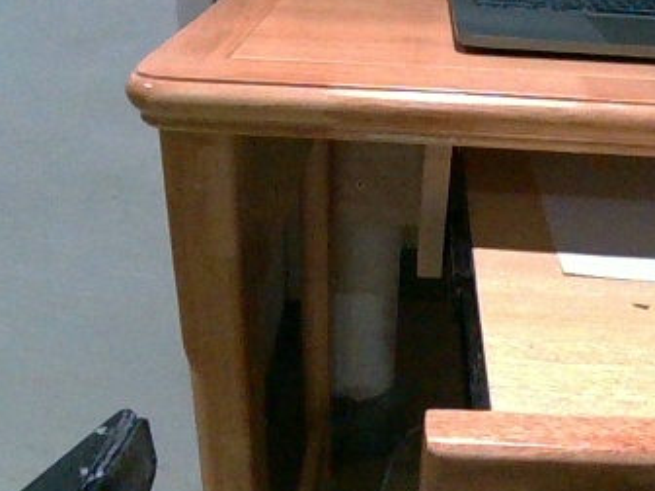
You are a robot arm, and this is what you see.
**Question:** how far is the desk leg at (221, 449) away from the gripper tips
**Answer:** 416 mm.

